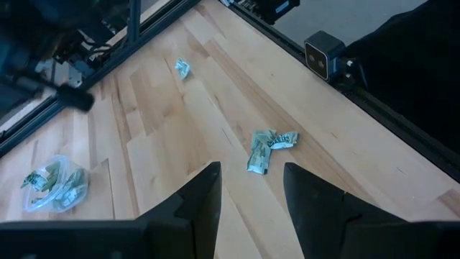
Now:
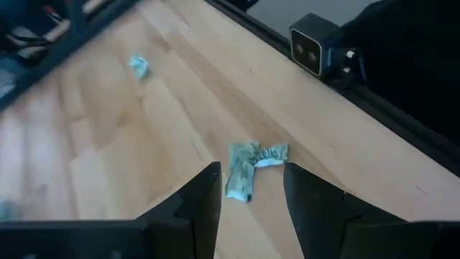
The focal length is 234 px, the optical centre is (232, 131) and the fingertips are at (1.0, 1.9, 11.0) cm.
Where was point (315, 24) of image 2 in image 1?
[323, 39]
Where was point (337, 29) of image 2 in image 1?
[339, 44]
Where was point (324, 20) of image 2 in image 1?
[331, 36]
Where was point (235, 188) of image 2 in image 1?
[254, 163]
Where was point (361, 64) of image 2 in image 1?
[362, 72]
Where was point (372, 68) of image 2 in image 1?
[372, 75]
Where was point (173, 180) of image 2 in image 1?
[206, 158]
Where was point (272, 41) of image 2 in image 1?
[292, 50]
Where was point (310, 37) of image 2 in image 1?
[319, 49]
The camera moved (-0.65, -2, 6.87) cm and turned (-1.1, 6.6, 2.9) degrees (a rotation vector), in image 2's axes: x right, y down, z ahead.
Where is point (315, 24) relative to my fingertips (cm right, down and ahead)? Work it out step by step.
Match in image 1: (323, 39)
Lens distortion: small
Without the rotation = (323, 39) rotated by (1.1, -6.6, -2.9) degrees = (289, 33)
Shift in x = 289 - 315 = -26 px
Pixels from centre = 289 - 232 = 57 px
Depth = (focal length * move right - pixels from centre * move ahead) / shift = (234 * (-0.65) - 57 * 6.87) / (-26) = (-152.1 - 391.59) / (-26) = -543.69 / (-26) = 20.9 cm
Right of the camera ≈ 7.5 cm
Down from the camera ≈ -9.7 cm
From the fingertips = (right, down, depth) - fingertips = (7.5, -9.7, 20.9) - (1.0, 1.9, 11.0) = (6.5, -11.6, 9.9) cm
Between the fingers? no
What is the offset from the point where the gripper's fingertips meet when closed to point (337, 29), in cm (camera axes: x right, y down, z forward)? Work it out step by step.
Match in image 1: (339, 44)
Lens distortion: small
Without the rotation = (339, 44) rotated by (1.1, -6.6, -2.9) degrees = (304, 38)
Shift in x = 304 - 337 = -33 px
Pixels from centre = 304 - 232 = 72 px
Depth = (focal length * move right - pixels from centre * move ahead) / shift = (234 * (-0.65) - 72 * 6.87) / (-33) = (-152.1 - 494.64) / (-33) = -646.74 / (-33) = 19.6 cm
Right of the camera = (x - centre x) * depth / focal length = (337 - 232) * 19.6 / 234 = 8.8 cm
Down from the camera = (y - centre y) * depth / focal length = (29 - 131) * 19.6 / 234 = -8.5 cm
From the fingertips = (right, down, depth) - fingertips = (8.8, -8.5, 19.6) - (1.0, 1.9, 11.0) = (7.8, -10.4, 8.6) cm
Between the fingers? no
